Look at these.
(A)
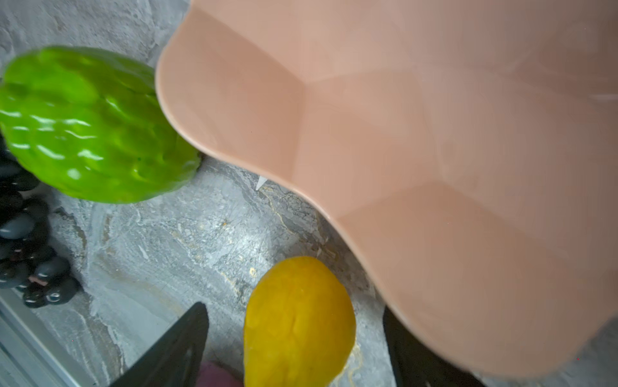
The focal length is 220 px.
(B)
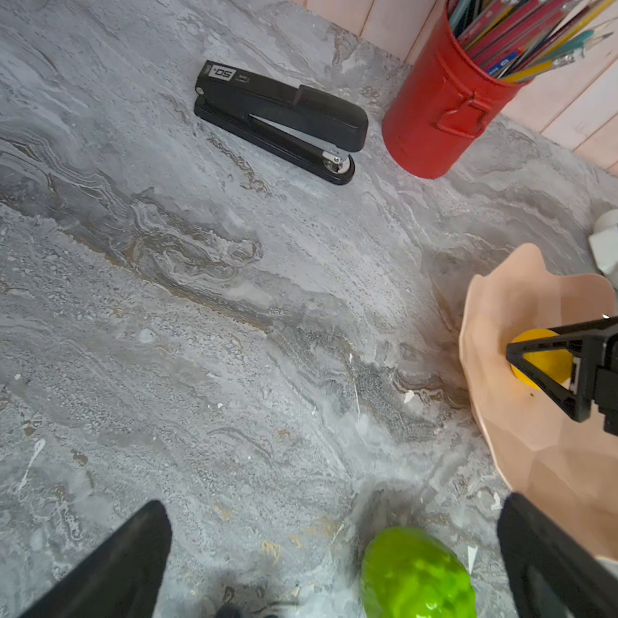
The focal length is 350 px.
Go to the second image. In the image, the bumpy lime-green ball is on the right.
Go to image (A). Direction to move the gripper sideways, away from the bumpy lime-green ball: right.
